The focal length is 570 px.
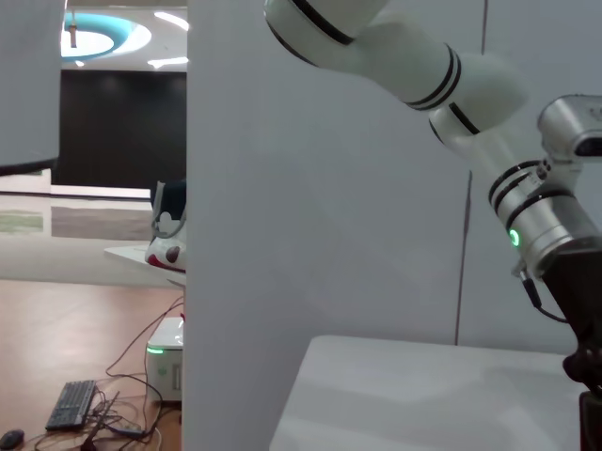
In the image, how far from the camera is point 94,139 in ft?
12.266

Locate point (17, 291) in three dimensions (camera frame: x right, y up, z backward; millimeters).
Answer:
(-1721, -385, -3414)

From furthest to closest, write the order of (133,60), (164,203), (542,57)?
1. (133,60)
2. (164,203)
3. (542,57)

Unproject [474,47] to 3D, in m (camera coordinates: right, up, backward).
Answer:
(0.213, 0.230, -0.733)

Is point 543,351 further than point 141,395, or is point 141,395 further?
point 141,395

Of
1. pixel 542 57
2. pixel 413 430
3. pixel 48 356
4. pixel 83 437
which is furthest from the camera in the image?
pixel 48 356

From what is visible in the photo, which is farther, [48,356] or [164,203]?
[48,356]

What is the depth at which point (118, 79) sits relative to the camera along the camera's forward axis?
11.999ft

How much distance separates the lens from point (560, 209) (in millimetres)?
503

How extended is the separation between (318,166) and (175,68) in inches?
121.65

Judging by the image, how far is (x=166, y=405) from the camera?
2.170m

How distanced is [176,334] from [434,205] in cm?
186.1

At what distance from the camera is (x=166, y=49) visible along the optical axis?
3.573 m

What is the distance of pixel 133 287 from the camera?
11.887 feet

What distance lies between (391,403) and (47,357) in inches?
92.22

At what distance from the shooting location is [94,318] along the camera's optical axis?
3033 mm

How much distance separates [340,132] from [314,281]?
210mm

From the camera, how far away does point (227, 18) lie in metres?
0.760

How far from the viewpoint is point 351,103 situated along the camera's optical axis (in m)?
0.759

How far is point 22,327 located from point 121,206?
3.798 feet

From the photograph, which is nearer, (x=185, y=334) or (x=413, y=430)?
(x=413, y=430)

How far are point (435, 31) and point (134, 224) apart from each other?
333.7 centimetres

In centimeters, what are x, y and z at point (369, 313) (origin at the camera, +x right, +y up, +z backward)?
(8.6, -12.1, -79.5)
